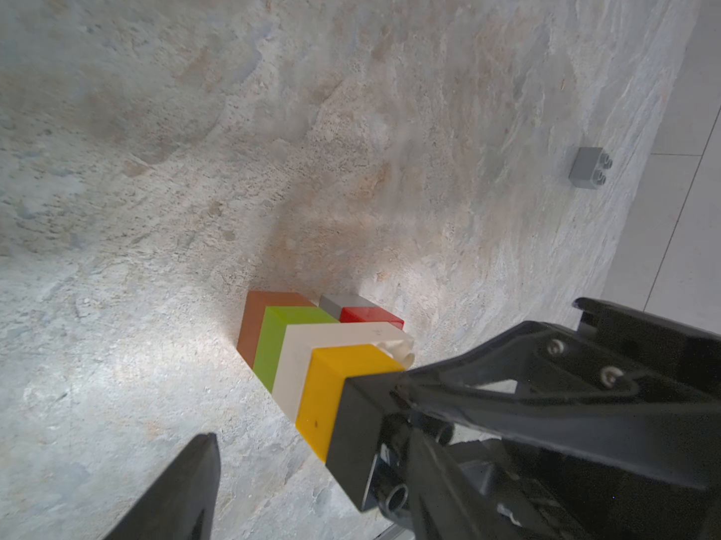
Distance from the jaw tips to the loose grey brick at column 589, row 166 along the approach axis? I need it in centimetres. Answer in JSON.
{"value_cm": 26.4}
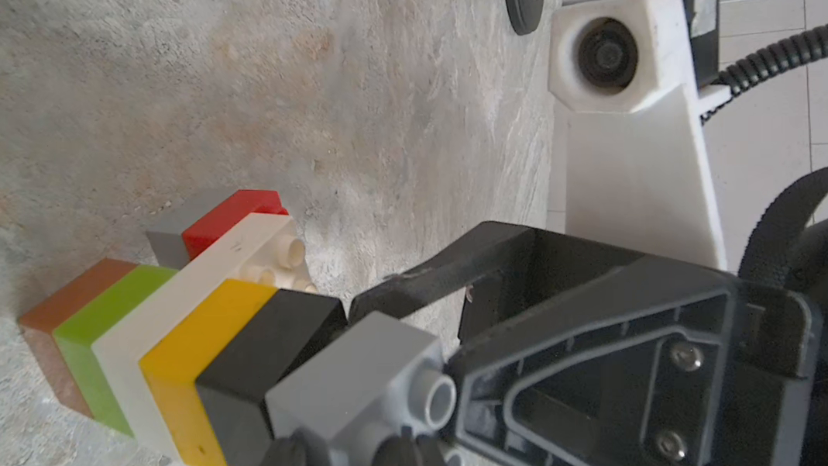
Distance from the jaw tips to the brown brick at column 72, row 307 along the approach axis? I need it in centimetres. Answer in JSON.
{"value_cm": 4.9}
